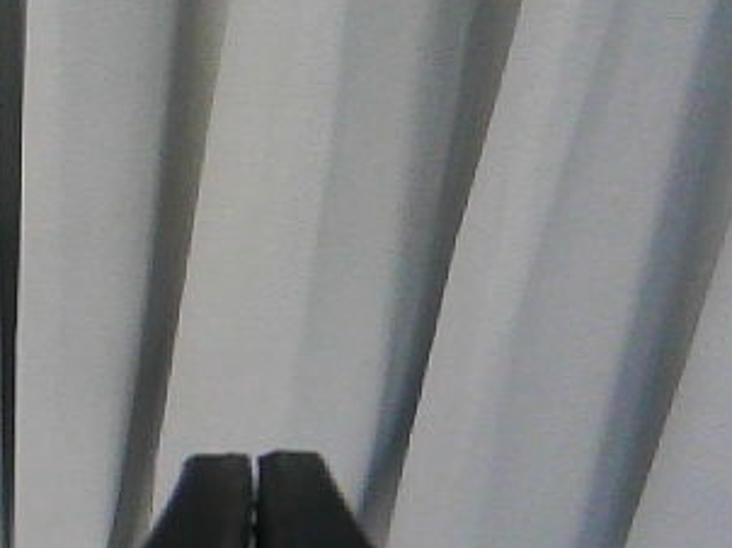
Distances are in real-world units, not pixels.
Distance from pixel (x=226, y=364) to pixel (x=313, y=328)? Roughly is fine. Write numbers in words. Five centimetres.
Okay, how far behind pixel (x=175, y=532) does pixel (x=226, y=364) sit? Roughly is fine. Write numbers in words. Fifty centimetres.
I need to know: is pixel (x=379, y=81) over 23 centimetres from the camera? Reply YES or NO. YES.
